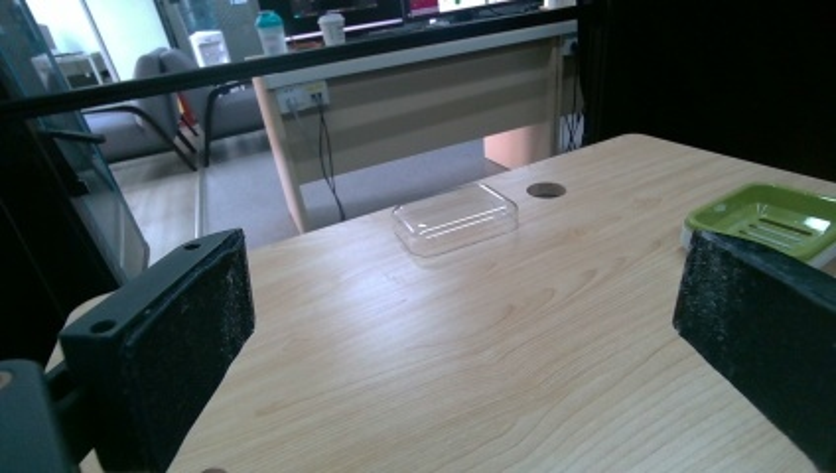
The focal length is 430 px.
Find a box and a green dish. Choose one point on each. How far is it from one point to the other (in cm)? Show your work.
Box: pixel (454, 215), depth ≈ 49.2 cm
Green dish: pixel (766, 215), depth ≈ 41.9 cm
Offset in the image plane ≈ 30.2 cm
Depth offset = 49.2 − 41.9 = 7.3 cm
Straight-line distance = √(offset in the image plane² + depth offset²) = √(30.2² + 7.3²) = 31.1 cm
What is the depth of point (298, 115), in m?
1.505
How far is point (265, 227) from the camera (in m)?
2.042
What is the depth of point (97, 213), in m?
1.415
